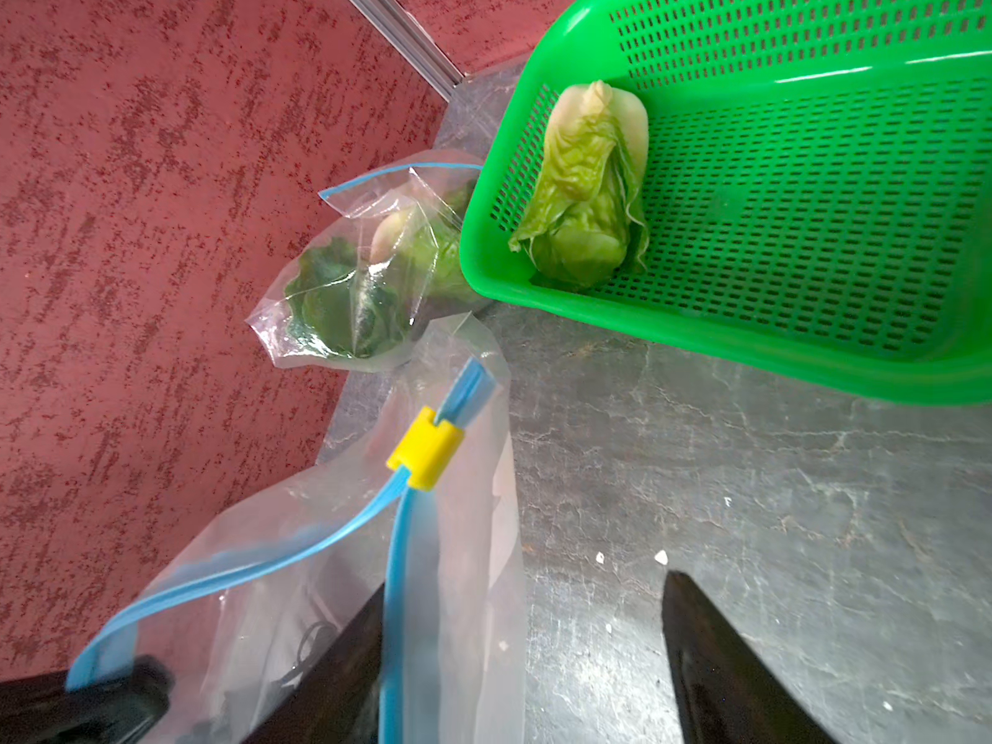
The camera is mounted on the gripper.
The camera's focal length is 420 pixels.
### How far past the fingertips, in the pointing direction, is the filled bag at [359, 290]? Say it as you would aloud.
twelve inches

### The filled bag at [359, 290] left of the gripper?
yes

